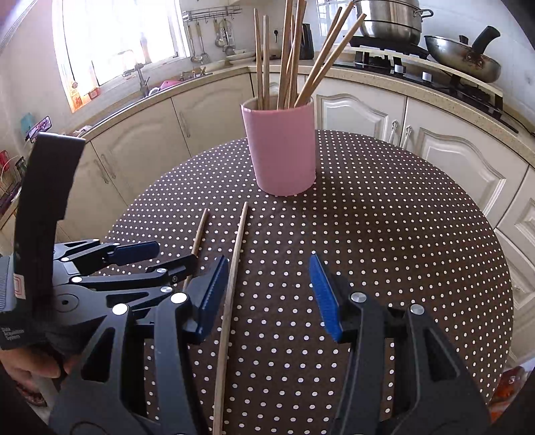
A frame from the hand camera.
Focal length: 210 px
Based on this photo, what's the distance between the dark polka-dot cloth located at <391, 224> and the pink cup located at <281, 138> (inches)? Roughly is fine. about 6 inches
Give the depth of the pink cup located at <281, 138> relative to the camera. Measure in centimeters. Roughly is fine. about 22 centimeters
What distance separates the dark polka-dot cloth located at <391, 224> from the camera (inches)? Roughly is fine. about 8 inches
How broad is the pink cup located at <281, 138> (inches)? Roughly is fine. about 3 inches
